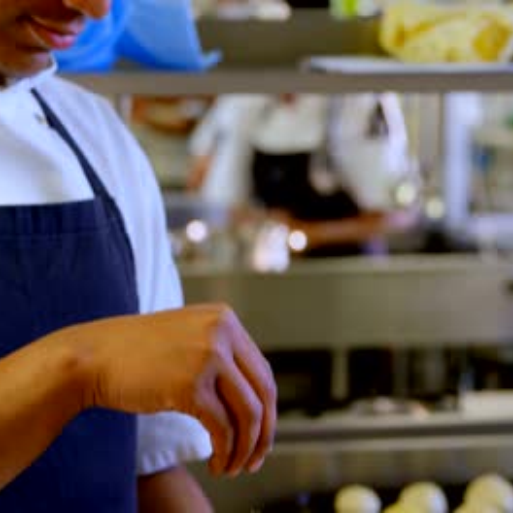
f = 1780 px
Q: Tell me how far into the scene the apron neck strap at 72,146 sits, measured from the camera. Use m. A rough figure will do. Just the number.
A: 1.6
